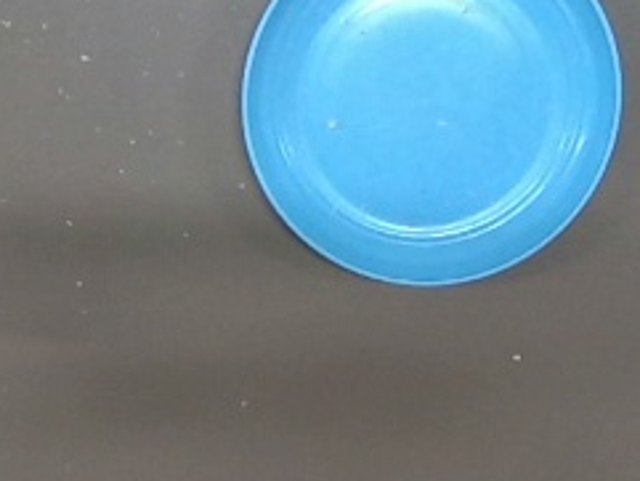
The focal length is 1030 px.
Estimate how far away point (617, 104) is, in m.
0.536
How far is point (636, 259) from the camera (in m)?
0.580
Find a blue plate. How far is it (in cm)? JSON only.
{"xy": [431, 91], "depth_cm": 55.7}
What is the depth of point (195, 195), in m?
0.582
